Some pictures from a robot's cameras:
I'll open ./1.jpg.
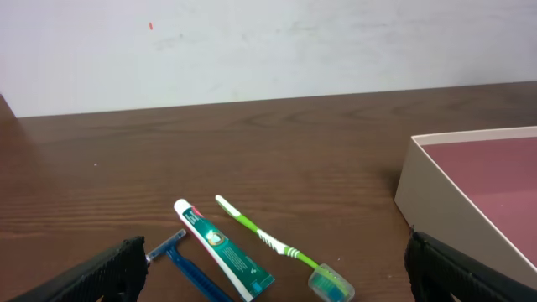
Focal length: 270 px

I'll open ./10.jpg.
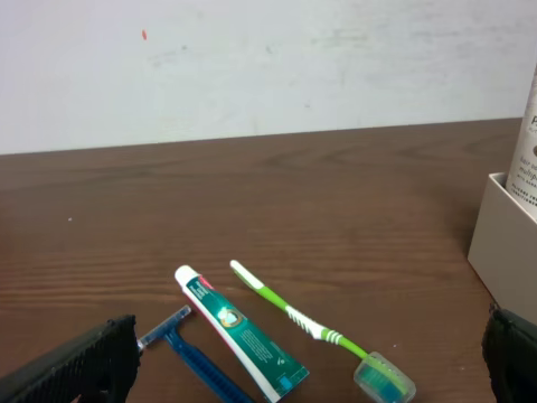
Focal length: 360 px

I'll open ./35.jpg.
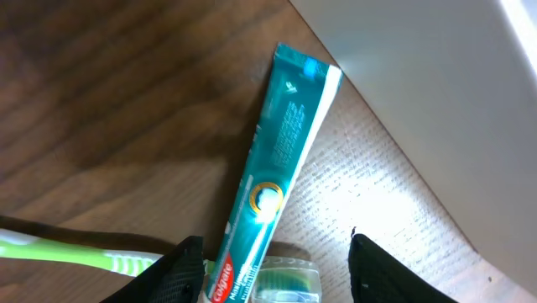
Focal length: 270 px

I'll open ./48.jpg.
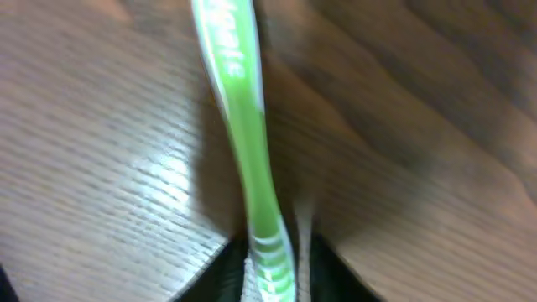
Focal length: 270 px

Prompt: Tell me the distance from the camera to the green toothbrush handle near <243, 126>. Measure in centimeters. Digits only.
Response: 8.1

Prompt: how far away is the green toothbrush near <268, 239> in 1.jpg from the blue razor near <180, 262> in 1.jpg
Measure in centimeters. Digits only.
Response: 9.2

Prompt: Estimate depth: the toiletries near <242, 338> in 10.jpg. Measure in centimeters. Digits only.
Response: 27.1

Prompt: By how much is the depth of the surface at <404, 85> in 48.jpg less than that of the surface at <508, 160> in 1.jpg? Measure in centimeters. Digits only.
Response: 21.9

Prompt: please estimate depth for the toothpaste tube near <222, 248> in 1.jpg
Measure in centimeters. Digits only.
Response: 27.3

